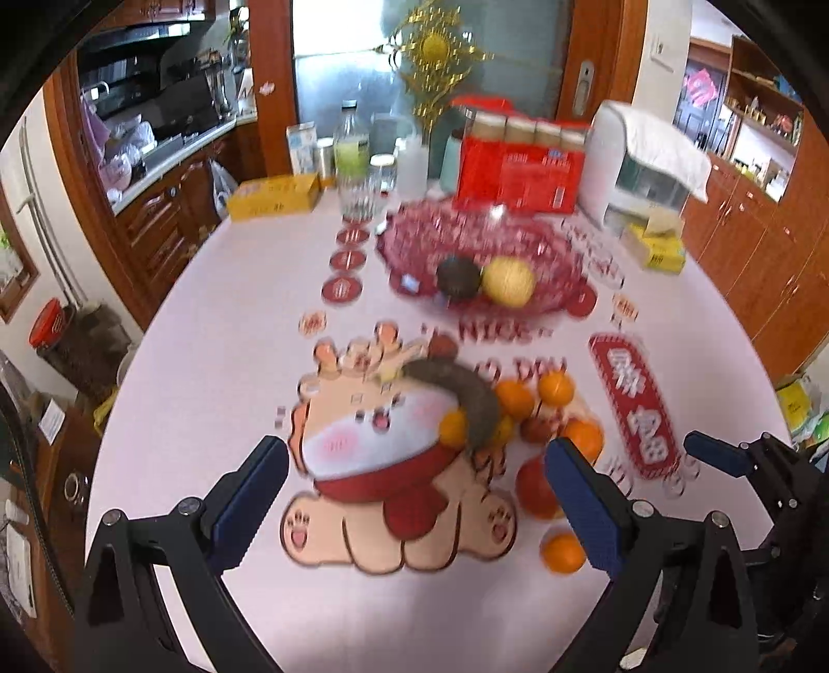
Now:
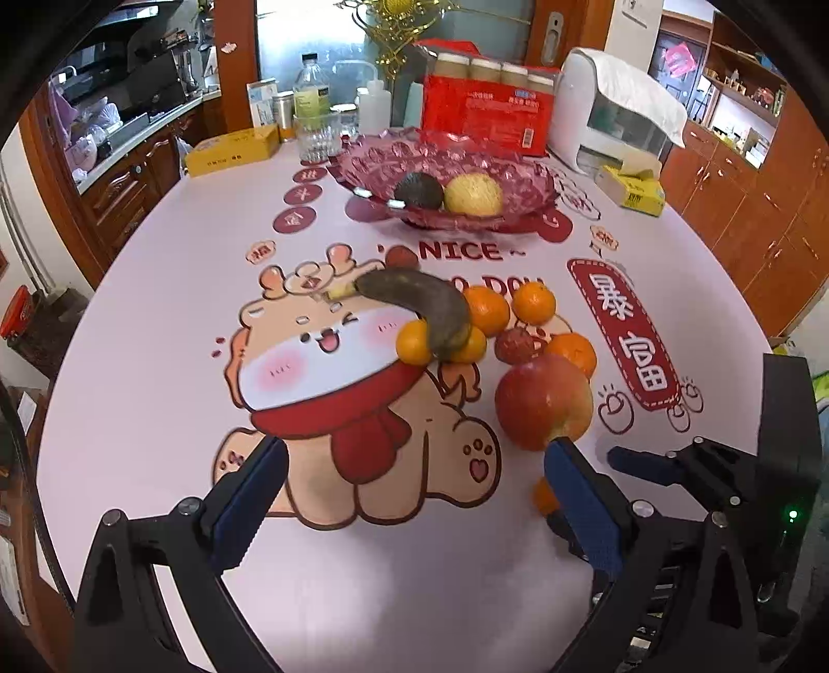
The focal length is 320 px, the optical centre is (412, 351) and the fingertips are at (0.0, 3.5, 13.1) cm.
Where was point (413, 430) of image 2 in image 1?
[449, 500]
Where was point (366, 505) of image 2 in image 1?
[409, 557]
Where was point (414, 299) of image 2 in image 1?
[454, 390]
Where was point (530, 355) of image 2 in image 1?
[549, 437]
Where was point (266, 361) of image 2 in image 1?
[326, 436]
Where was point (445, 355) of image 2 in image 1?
[478, 444]
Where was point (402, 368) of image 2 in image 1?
[442, 450]
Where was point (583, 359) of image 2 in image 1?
[593, 442]
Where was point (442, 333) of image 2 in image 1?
[477, 429]
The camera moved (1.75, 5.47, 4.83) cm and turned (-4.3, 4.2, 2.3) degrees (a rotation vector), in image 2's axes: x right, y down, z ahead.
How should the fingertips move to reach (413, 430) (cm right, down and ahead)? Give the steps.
In image 1: (449, 500)
Lens distortion: too large to triangulate
Estimated depth: about 22.1 cm
Right of the camera: about 0.0 cm
Down from the camera: about 5.7 cm
Offset = (right, down, depth) - fingertips = (0.0, 5.7, 22.1) - (0.0, 3.5, 13.1) = (0.0, 2.2, 9.0) cm
Between the fingers? no
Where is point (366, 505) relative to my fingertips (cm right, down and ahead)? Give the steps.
In image 1: (409, 557)
Lens distortion: too large to triangulate
Estimated depth: about 18.9 cm
Right of the camera: about -3.0 cm
Down from the camera: about 10.0 cm
Offset = (right, down, depth) - fingertips = (-3.0, 10.0, 18.9) - (0.0, 3.5, 13.1) = (-3.0, 6.5, 5.8) cm
Between the fingers? no
